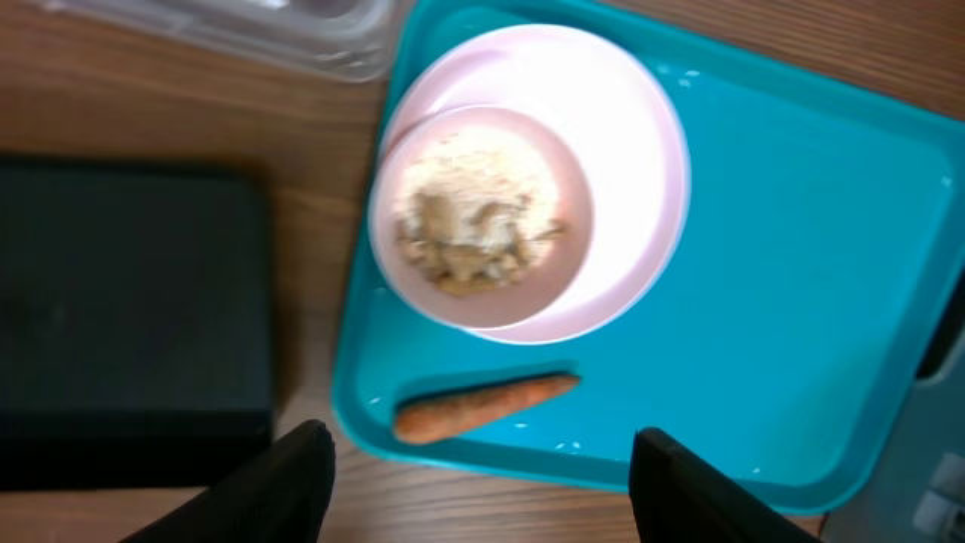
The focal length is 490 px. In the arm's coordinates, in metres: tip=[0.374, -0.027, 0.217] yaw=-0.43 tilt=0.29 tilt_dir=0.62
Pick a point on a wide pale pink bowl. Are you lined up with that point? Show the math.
Wide pale pink bowl: pixel (501, 308)
Going straight down, the gripper lands at: (434, 262)
Gap right in the image: about 0.038 m
Gap up in the image: about -0.027 m
Image right, in the arm's axes = (cos(yaw), sin(yaw)) = (cos(-0.43), sin(-0.43)) = (0.909, -0.417)
Image up, in the arm's axes = (-sin(yaw), cos(yaw)) = (0.417, 0.909)
Move = gap right * image right + gap up * image up = 0.038 * (0.909, -0.417) + (-0.027) * (0.417, 0.909) = (0.023, -0.040) m
Goal = tip + move = (0.374, -0.027) + (0.023, -0.040) = (0.397, -0.067) m
Distance to move = sqrt(0.023^2 + (-0.040)^2) = 0.046 m
Lined up (within 0.02 m)? 0.046 >= 0.02, so no
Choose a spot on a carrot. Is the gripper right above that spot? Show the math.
Carrot: pixel (433, 420)
Going straight down, the gripper lands at: (434, 262)
Gap right in the image: about -0.001 m
Gap up in the image: about -0.105 m
Image right, in the arm's axes = (cos(yaw), sin(yaw)) = (cos(-0.43), sin(-0.43)) = (0.909, -0.417)
Image up, in the arm's axes = (-sin(yaw), cos(yaw)) = (0.417, 0.909)
Move = gap right * image right + gap up * image up = -0.001 * (0.909, -0.417) + (-0.105) * (0.417, 0.909) = (-0.045, -0.095) m
Goal = tip + move = (0.374, -0.027) + (-0.045, -0.095) = (0.329, -0.122) m
Distance to move = sqrt((-0.045)^2 + (-0.095)^2) = 0.105 m
Lined up (within 0.02 m)? 0.105 >= 0.02, so no
